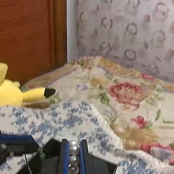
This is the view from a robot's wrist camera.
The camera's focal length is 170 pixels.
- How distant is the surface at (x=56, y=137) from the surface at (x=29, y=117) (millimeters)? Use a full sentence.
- A string stretched from the surface at (x=29, y=117) to the surface at (x=56, y=137) would measure 106 millimeters.
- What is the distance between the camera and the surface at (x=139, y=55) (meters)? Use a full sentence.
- Seen from the camera, the surface at (x=139, y=55) lies at a depth of 1.994 meters.
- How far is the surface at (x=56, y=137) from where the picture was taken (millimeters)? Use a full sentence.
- In this image, the depth of the surface at (x=56, y=137) is roughly 369 millimeters.
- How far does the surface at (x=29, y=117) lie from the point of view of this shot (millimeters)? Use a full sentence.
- Seen from the camera, the surface at (x=29, y=117) lies at a depth of 428 millimeters.
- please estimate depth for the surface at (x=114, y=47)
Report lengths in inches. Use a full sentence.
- The surface at (x=114, y=47) appears at a camera distance of 83.1 inches.
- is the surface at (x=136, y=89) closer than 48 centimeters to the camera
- No
